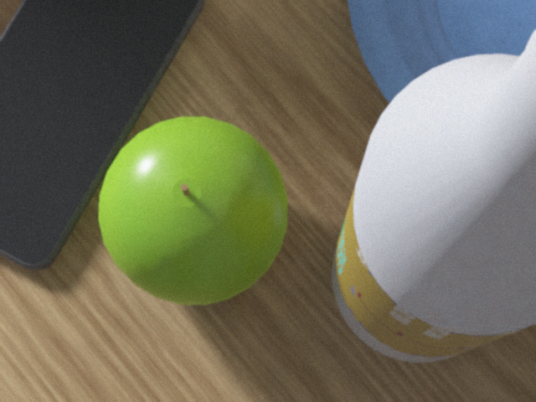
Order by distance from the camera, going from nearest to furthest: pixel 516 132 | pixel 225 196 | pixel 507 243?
pixel 516 132, pixel 507 243, pixel 225 196

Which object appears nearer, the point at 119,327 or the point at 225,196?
the point at 225,196

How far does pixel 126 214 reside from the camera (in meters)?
0.424

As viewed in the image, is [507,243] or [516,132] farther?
[507,243]

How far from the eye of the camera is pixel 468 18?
50.2cm

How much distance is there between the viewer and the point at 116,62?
49.6 centimetres

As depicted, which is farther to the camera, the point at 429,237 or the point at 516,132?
the point at 429,237

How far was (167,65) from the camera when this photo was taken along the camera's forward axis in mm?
498

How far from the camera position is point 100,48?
1.632 feet

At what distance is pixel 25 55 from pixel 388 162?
258mm

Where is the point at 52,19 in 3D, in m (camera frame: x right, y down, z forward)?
(-0.098, -0.083, 0.500)

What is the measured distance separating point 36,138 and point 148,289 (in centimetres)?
9.8

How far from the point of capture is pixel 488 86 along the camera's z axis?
25.8 centimetres

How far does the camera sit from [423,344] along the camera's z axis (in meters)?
0.387

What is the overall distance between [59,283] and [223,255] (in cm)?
9.8

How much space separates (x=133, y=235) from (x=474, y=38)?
0.187m

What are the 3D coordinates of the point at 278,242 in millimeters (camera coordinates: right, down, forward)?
(4, 17, 442)

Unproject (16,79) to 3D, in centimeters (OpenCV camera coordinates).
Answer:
(-11.3, -5.5, 49.5)

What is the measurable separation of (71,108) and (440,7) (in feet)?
0.571

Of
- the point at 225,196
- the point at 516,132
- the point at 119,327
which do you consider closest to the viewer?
the point at 516,132

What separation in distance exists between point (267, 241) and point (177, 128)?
5.7cm

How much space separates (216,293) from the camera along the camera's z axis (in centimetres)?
43.6

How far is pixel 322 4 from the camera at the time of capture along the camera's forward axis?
1.670ft
